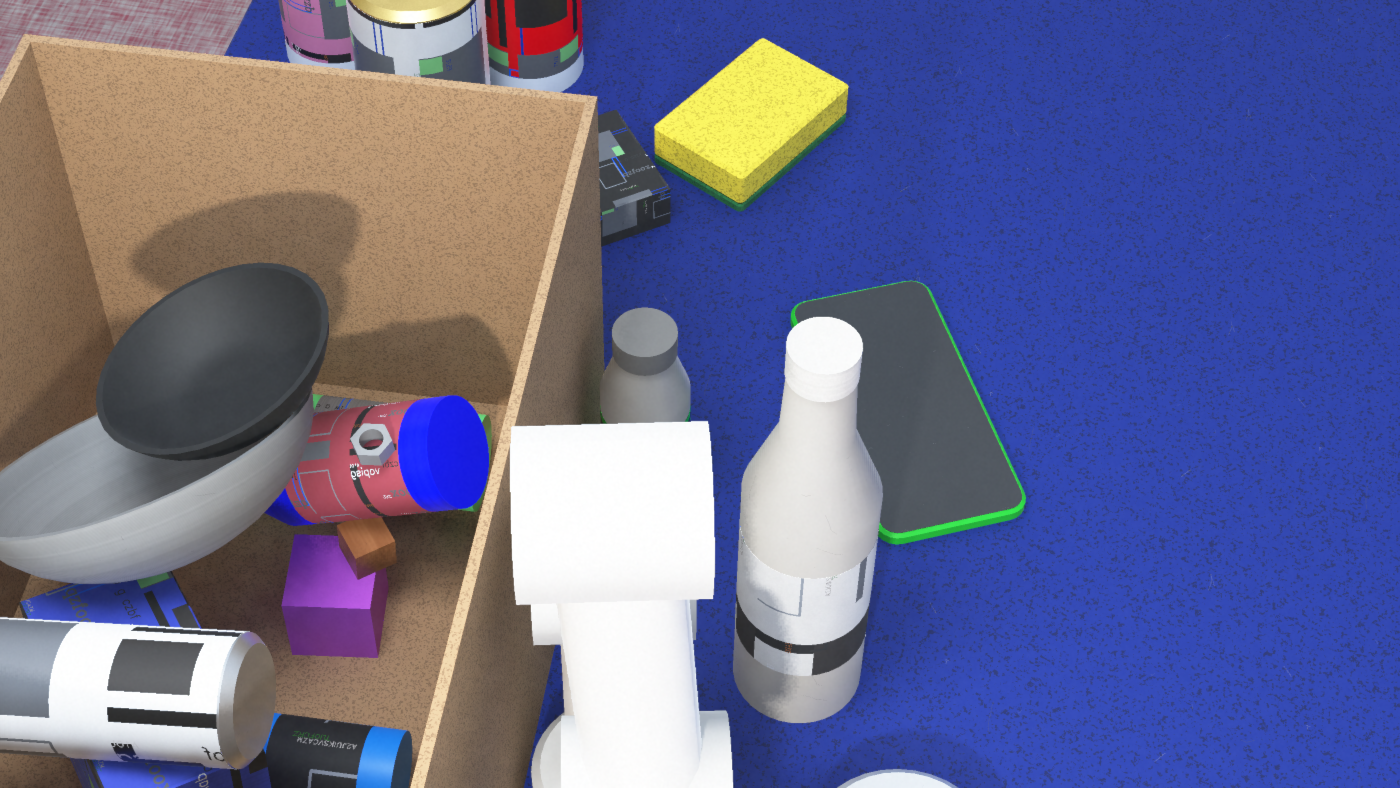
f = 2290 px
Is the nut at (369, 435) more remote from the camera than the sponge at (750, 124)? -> Nope
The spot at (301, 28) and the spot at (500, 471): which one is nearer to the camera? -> Should be the spot at (500, 471).
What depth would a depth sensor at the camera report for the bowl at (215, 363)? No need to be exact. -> 1.0 metres or so.
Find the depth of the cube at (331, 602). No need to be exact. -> It's 1.0 metres away.
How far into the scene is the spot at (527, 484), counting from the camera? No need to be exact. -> It's about 0.7 metres away.
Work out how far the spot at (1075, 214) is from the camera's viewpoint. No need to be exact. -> Somewhere near 1.3 metres.
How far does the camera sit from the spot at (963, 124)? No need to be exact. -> Looks like 1.3 metres.
